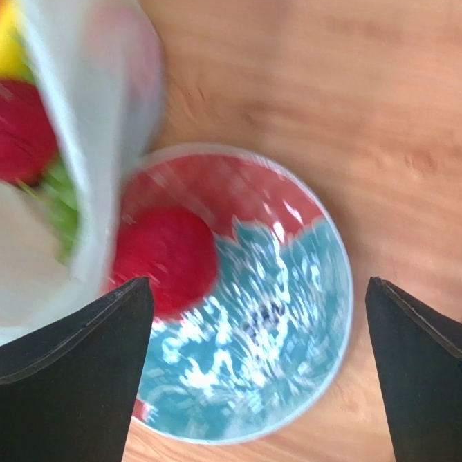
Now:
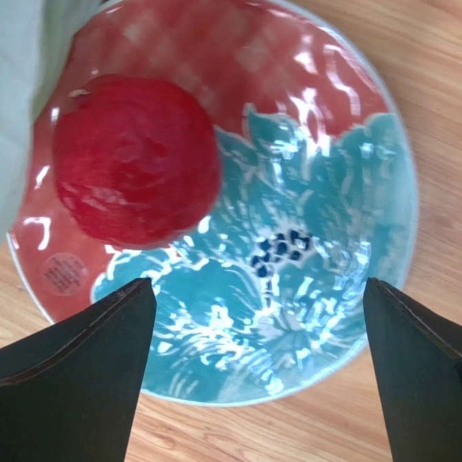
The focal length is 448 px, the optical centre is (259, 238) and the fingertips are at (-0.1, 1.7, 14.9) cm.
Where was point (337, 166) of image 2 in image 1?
[297, 255]
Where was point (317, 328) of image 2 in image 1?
[294, 374]
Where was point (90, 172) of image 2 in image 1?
[135, 266]
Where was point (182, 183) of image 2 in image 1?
[192, 270]
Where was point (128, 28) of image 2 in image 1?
[157, 177]
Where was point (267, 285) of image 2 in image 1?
[256, 344]
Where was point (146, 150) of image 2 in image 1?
[170, 251]
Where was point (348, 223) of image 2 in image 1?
[309, 293]
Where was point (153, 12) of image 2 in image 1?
[173, 167]
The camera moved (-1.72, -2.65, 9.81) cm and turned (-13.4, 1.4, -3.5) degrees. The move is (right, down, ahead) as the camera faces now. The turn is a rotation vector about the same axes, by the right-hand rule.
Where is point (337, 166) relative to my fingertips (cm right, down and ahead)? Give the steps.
In image 1: (297, 255)
Lens distortion: small
Without the rotation = (297, 255) rotated by (13.4, -1.4, 3.5) degrees = (289, 151)
Disparity in x = 289 - 337 = -48 px
Pixels from centre = 289 - 259 = 30 px
Depth = (focal length · move right - pixels from centre · move ahead) / disparity = (448 · (-1.72) - 30 · 9.81) / (-48) = (-770.56 - 294.3) / (-48) = -1064.86 / (-48) = 22.2 cm
Right of the camera = (x - centre x) · depth / focal length = (337 - 259) · 22.2 / 448 = 3.9 cm
Down from the camera = (y - centre y) · depth / focal length = (166 - 238) · 22.2 / 448 = -3.6 cm
Offset = (right, down, depth) - fingertips = (3.9, -3.6, 22.2) - (-0.1, 1.7, 14.9) = (4.0, -5.3, 7.3) cm
Would the fingertips close on that exact spot? no
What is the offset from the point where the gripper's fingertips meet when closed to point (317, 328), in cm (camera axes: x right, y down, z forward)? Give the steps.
In image 1: (294, 374)
Lens distortion: small
Without the rotation = (294, 374) rotated by (13.4, -1.4, 3.5) degrees = (277, 267)
Disparity in y = 267 - 328 = -61 px
Pixels from centre = 267 - 238 = 29 px
Depth = (focal length · move down - pixels from centre · move ahead) / disparity = (448 · (-2.65) - 29 · 9.81) / (-61) = (-1187.2 - 284.49) / (-61) = -1471.69 / (-61) = 24.1 cm
Right of the camera = (x - centre x) · depth / focal length = (317 - 259) · 24.1 / 448 = 3.1 cm
Down from the camera = (y - centre y) · depth / focal length = (328 - 238) · 24.1 / 448 = 4.8 cm
Offset = (right, down, depth) - fingertips = (3.1, 4.8, 24.1) - (-0.1, 1.7, 14.9) = (3.2, 3.1, 9.2) cm
Would the fingertips close on that exact spot? no
